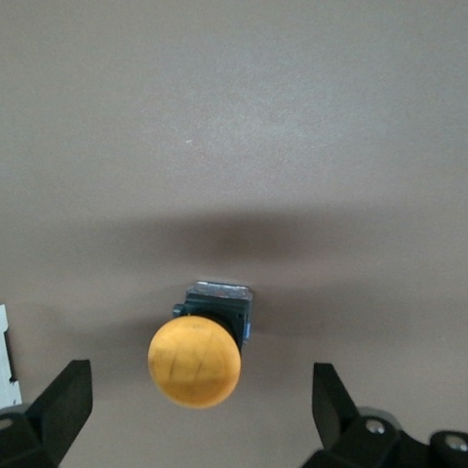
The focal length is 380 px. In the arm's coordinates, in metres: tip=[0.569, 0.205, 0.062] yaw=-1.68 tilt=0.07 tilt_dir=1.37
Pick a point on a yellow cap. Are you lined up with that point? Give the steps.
Yellow cap: pixel (194, 360)
Where the gripper would land: (205, 372)
Error right in the picture ≈ -0.002 m
Error up in the picture ≈ 0.011 m
Picture right, in the arm's axes = (cos(yaw), sin(yaw)) = (cos(-1.68), sin(-1.68)) = (-0.109, -0.994)
Picture up, in the arm's axes = (-sin(yaw), cos(yaw)) = (0.994, -0.109)
Move = error right × picture right + error up × picture up = -0.002 × (-0.109, -0.994) + 0.011 × (0.994, -0.109) = (0.011, 0.001) m
Goal = tip + move = (0.569, 0.205) + (0.011, 0.001) = (0.580, 0.206) m
Length of the move = √(0.011² + 0.001²) = 0.011 m
Lined up (within 0.02 m)? 0.011 < 0.02, so yes
